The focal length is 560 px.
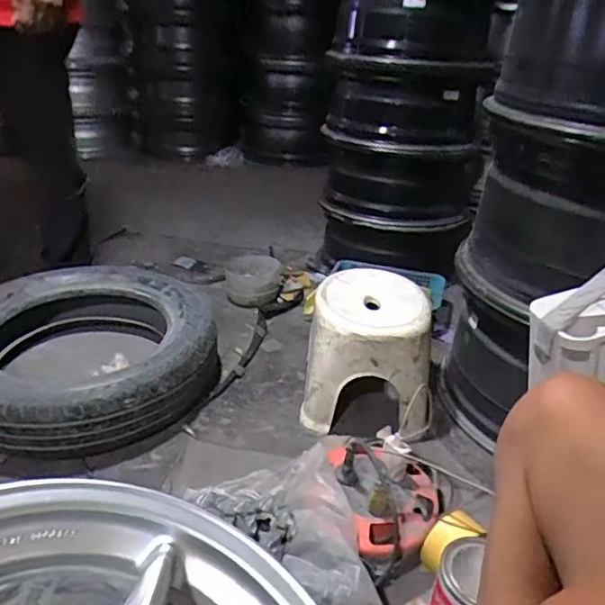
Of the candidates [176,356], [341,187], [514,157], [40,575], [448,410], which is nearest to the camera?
[40,575]

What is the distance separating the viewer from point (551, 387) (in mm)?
486

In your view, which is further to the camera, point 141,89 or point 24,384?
point 141,89

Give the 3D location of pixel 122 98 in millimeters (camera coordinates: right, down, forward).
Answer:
(-792, -899, 2456)

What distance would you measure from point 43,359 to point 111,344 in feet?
0.451

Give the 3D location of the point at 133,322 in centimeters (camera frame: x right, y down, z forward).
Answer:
(-37.0, 4.4, 122.0)

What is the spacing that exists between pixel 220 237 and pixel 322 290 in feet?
2.348

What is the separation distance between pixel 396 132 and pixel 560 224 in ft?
1.871

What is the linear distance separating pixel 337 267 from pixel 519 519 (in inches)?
41.73

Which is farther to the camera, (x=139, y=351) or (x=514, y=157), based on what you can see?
(x=139, y=351)

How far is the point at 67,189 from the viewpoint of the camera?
4.515 feet

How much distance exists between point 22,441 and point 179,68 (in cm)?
175.3

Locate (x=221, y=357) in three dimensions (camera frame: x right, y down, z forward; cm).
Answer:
(-17.7, 12.2, 122.6)

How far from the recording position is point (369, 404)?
3.793 ft

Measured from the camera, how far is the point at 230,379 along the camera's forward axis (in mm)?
1173

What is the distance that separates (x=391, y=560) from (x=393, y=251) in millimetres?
875

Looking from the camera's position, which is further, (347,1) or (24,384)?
(347,1)

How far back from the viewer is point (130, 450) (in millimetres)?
971

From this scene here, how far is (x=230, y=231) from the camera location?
1733mm

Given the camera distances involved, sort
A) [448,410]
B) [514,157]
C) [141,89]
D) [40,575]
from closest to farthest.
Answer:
1. [40,575]
2. [514,157]
3. [448,410]
4. [141,89]

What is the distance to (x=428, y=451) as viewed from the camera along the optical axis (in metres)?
1.065

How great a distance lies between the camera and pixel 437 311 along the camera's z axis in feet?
4.665

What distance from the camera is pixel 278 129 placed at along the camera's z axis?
6.527 ft
